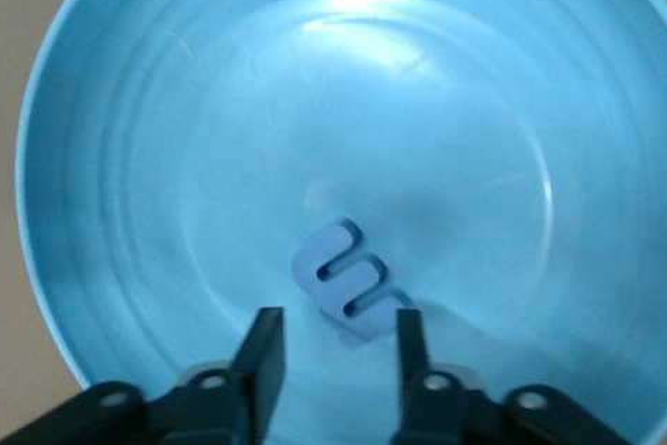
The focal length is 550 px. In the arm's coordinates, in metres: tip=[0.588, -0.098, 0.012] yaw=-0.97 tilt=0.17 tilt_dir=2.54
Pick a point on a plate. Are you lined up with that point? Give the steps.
Plate: pixel (593, 65)
Where the gripper would land: (344, 344)
Error right in the picture ≈ 0.070 m
Error up in the picture ≈ 0.086 m
Picture right, in the arm's axes = (cos(yaw), sin(yaw)) = (cos(-0.97), sin(-0.97)) = (0.565, -0.825)
Picture up, in the arm's axes = (-sin(yaw), cos(yaw)) = (0.825, 0.565)
Move = error right × picture right + error up × picture up = 0.070 × (0.565, -0.825) + 0.086 × (0.825, 0.565) = (0.110, -0.009) m
Goal = tip + move = (0.588, -0.098) + (0.110, -0.009) = (0.698, -0.107) m
Distance to move = √(0.110² + (-0.009)²) = 0.110 m
Lined up (within 0.02 m)? 0.110 ≥ 0.02, so no
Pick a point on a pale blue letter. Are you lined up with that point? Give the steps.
Pale blue letter: pixel (352, 282)
Where the gripper would land: (344, 344)
Error right in the picture ≈ 0.004 m
Error up in the picture ≈ 0.022 m
Picture right, in the arm's axes = (cos(yaw), sin(yaw)) = (cos(-0.97), sin(-0.97)) = (0.565, -0.825)
Picture up, in the arm's axes = (-sin(yaw), cos(yaw)) = (0.825, 0.565)
Move = error right × picture right + error up × picture up = 0.004 × (0.565, -0.825) + 0.022 × (0.825, 0.565) = (0.020, 0.009) m
Goal = tip + move = (0.588, -0.098) + (0.020, 0.009) = (0.608, -0.089) m
Distance to move = √(0.020² + 0.009²) = 0.022 m
Lined up (within 0.02 m)? 0.022 ≥ 0.02, so no
